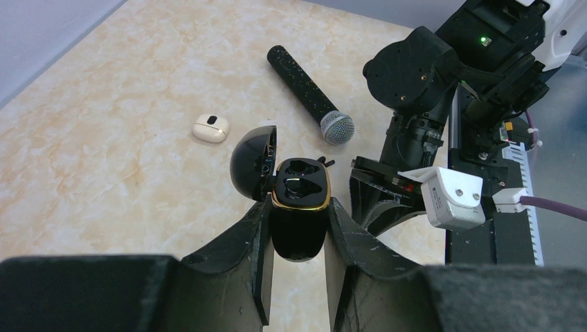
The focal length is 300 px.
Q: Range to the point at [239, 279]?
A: 61mm
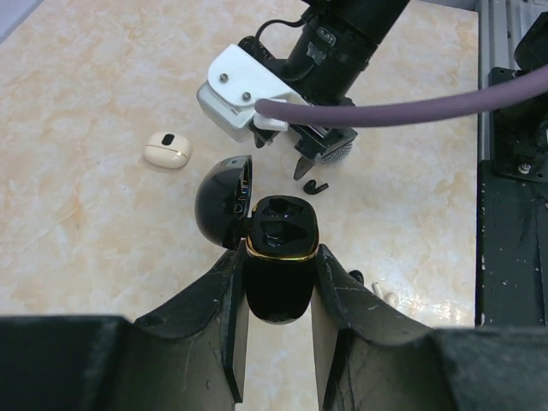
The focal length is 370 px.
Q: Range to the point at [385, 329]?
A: 69mm
